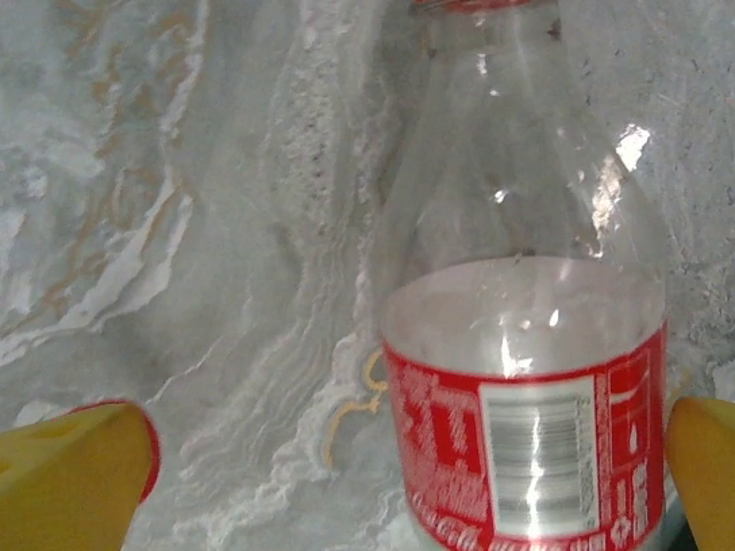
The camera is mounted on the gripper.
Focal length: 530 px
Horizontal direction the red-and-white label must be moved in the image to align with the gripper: left.
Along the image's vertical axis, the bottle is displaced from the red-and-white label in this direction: up.
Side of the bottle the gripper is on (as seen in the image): left
